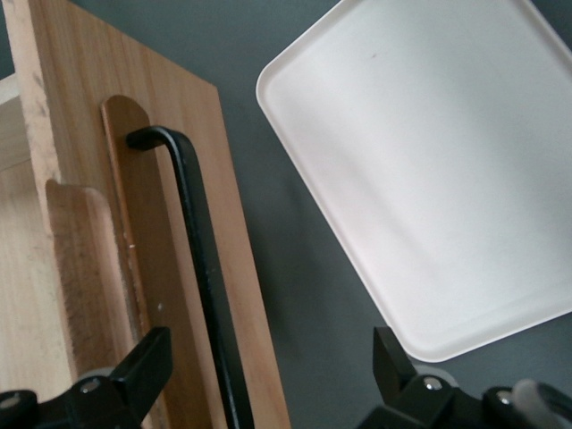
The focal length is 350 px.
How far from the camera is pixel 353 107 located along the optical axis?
387 mm

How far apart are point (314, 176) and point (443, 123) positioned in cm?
14.9

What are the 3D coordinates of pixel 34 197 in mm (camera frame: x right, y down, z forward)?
(-212, -14, 282)

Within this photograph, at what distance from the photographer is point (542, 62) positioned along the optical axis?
0.321 meters

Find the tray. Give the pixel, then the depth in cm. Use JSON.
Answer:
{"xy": [429, 170], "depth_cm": 36.2}

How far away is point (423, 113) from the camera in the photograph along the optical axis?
361 millimetres

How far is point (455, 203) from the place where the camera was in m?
0.354

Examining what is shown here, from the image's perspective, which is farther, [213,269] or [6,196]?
[6,196]

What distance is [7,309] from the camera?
0.300 metres

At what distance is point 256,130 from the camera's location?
43.3 cm

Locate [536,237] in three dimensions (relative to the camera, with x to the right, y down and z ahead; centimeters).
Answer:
(23.8, 2.2, 33.0)

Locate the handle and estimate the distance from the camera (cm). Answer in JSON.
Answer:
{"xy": [201, 258], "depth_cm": 14.6}

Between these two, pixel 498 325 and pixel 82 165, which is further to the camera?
pixel 498 325

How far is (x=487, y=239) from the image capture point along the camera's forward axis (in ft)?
1.131

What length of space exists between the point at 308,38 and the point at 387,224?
23.3 centimetres

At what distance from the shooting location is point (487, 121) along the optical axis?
1.115 feet

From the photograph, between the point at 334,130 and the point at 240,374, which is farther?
the point at 334,130

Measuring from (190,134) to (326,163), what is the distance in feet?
0.697

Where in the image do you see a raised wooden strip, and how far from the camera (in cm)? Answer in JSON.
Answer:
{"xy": [135, 232], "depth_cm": 15.5}

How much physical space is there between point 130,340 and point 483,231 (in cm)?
33.3
